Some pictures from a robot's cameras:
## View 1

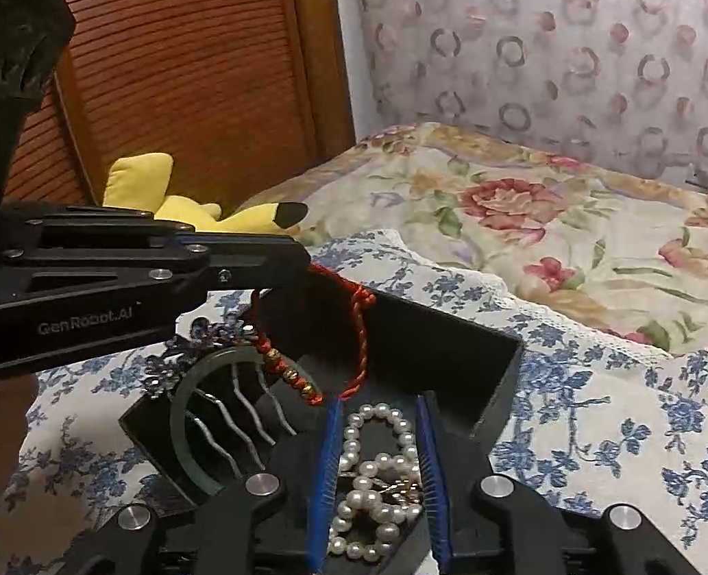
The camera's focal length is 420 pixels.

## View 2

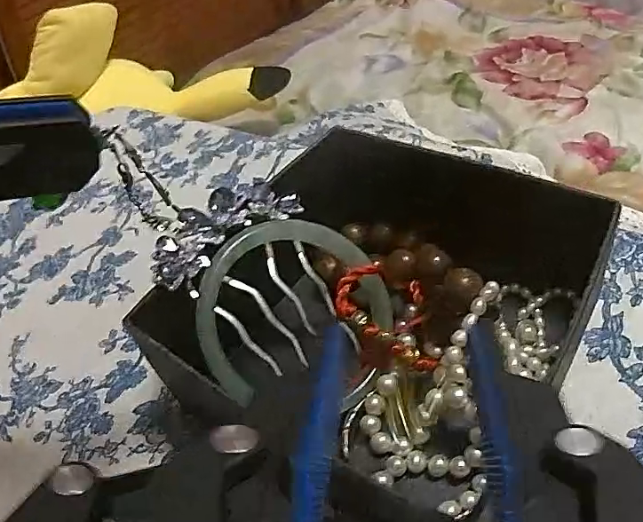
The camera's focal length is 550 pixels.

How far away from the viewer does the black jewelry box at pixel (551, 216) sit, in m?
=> 0.19
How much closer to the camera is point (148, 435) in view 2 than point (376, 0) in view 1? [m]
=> 1.56
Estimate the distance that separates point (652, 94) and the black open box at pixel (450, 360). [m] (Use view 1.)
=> 1.85
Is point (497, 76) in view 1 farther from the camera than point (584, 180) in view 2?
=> yes
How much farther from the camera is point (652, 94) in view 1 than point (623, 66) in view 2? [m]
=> 0.43
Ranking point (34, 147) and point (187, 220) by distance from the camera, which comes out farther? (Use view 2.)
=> point (187, 220)
